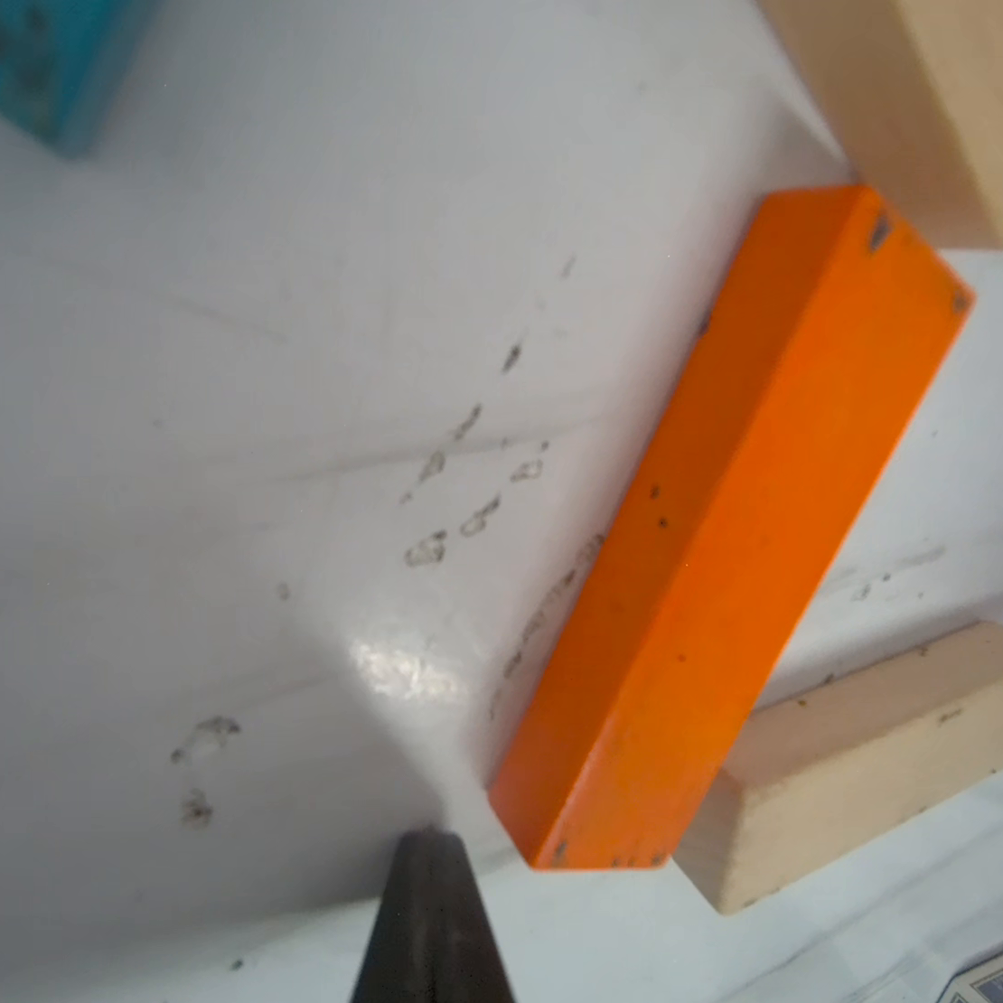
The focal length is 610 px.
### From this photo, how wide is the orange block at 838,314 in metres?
0.030 m

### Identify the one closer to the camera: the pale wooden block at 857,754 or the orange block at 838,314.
the orange block

